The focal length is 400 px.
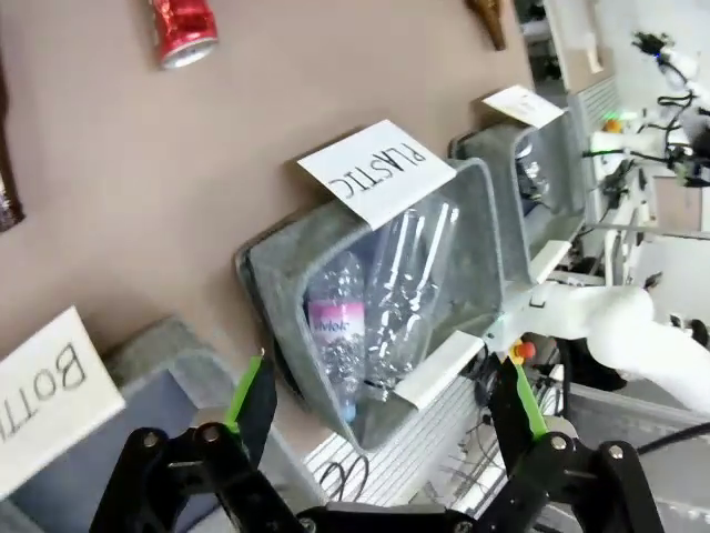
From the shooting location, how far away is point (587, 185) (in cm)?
156.6

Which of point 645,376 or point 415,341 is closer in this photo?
point 415,341

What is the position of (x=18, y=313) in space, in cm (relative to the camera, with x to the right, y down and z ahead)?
(-25.8, 3.2, 23.0)

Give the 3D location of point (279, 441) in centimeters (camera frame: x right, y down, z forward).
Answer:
(-5.8, 12.8, 28.4)

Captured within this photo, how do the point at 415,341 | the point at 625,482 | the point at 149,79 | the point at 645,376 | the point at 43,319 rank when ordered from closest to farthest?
1. the point at 625,482
2. the point at 43,319
3. the point at 149,79
4. the point at 415,341
5. the point at 645,376

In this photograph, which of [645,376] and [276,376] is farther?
[645,376]

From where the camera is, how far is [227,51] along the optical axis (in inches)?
12.54

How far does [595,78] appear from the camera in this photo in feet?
5.139

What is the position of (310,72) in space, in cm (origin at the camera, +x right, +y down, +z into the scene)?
(-4.7, -20.7, 38.1)

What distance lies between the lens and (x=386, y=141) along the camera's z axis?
1.276 ft

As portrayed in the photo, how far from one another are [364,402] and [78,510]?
0.320 metres

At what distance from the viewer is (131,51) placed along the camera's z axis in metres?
0.262

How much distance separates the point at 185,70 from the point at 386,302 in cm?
32.4

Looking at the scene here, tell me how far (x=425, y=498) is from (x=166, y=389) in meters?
0.825

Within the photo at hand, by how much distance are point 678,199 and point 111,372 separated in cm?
278.5

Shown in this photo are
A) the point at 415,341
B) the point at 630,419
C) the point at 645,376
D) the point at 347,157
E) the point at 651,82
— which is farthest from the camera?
the point at 630,419

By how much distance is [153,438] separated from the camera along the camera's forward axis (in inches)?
3.94

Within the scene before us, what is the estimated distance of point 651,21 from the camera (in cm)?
186.1

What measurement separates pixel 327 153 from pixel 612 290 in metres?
0.644

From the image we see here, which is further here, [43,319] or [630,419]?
[630,419]

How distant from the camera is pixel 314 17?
37.3 cm

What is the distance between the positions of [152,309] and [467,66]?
21.80 inches

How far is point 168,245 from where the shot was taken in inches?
12.29
